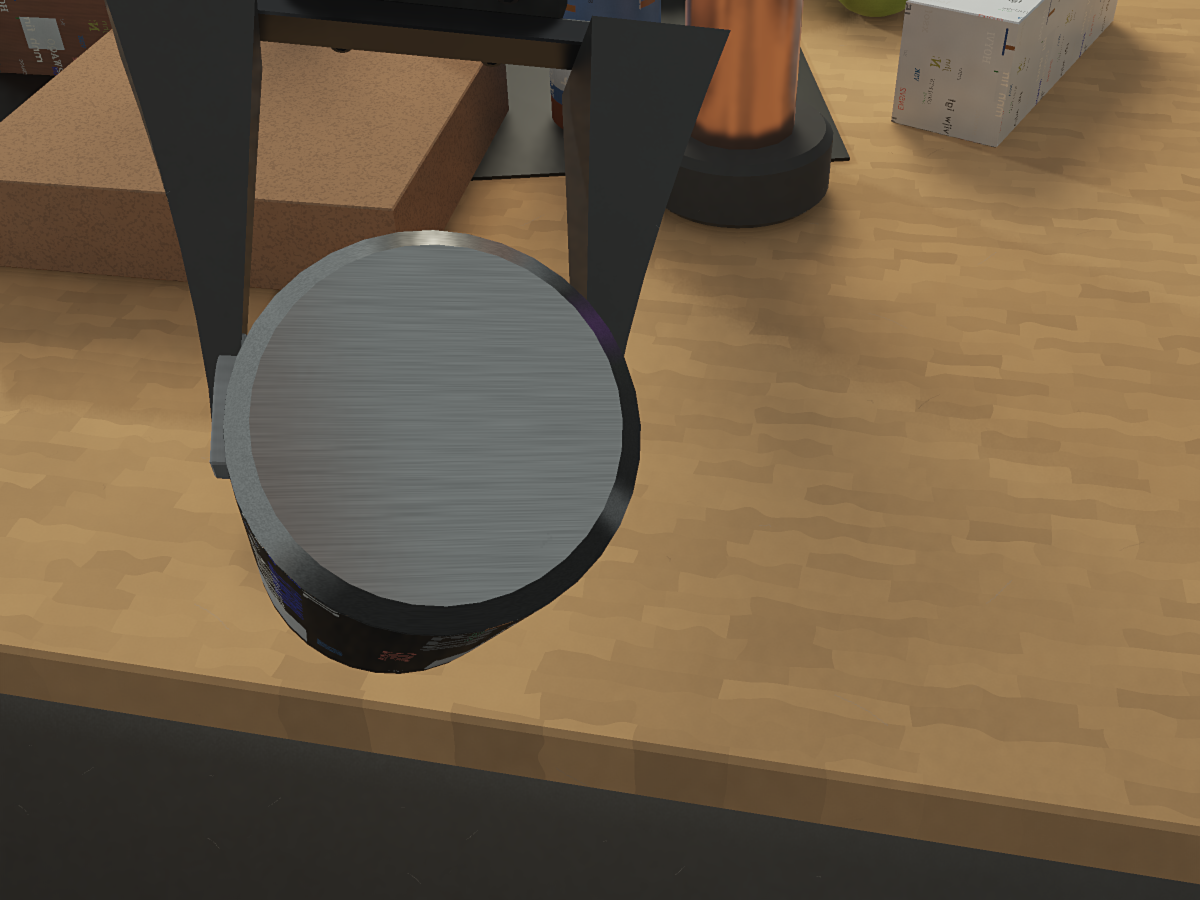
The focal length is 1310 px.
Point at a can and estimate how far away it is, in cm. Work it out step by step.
Position in the image: (427, 446)
Opposite edges: (366, 239), (498, 634)
Apparent span = √((498 − 366)² + (634 − 239)²) = 416 px
Actual span ≈ 6.6 cm
Depth = focal length × actual span ÷ apparent span = 1310 × 6.6 ÷ 416 = 20.8 cm
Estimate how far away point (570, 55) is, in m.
0.289
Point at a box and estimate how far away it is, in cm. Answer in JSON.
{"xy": [987, 61], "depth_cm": 69.6}
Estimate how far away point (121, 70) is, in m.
0.707
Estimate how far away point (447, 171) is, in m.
0.659
